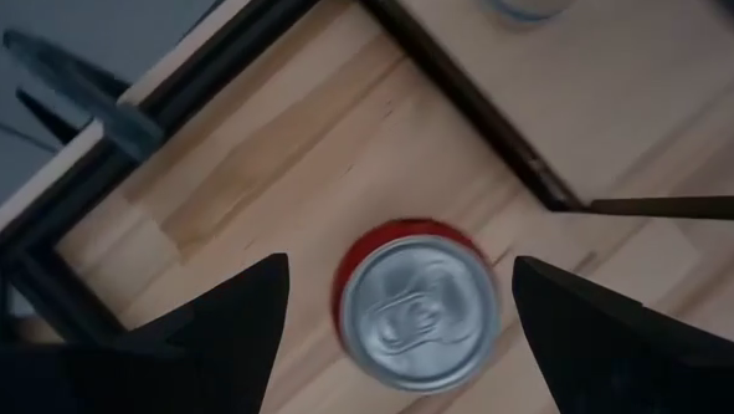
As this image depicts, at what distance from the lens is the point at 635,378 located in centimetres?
6.5

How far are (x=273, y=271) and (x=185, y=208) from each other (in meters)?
0.189

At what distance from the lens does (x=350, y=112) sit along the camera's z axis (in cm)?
25.6

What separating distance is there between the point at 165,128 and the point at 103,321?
0.410ft

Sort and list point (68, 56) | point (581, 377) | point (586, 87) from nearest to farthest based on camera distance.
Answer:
1. point (581, 377)
2. point (586, 87)
3. point (68, 56)

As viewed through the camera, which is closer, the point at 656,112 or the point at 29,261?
the point at 656,112

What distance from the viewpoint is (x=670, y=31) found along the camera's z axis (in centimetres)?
21.0

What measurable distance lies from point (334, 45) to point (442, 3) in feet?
0.247

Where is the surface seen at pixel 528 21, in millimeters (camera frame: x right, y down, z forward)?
(84, -96, 205)

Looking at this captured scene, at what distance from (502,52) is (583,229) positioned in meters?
0.126

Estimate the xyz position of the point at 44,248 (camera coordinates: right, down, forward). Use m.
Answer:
(-0.201, 0.026, 0.252)

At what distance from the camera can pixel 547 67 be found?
210 mm

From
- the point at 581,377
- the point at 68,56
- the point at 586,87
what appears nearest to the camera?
the point at 581,377

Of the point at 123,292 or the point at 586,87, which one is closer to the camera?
the point at 586,87

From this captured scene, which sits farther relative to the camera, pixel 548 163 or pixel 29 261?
pixel 29 261

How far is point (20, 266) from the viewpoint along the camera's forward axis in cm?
24.1

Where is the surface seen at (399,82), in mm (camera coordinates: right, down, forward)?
(21, -79, 256)

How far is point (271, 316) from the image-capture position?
0.089m

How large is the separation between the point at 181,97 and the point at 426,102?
14.9 cm

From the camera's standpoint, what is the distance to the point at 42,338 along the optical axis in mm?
248

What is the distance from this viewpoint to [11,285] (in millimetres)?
240

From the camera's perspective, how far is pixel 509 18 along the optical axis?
206 mm

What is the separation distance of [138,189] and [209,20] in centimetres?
11.4
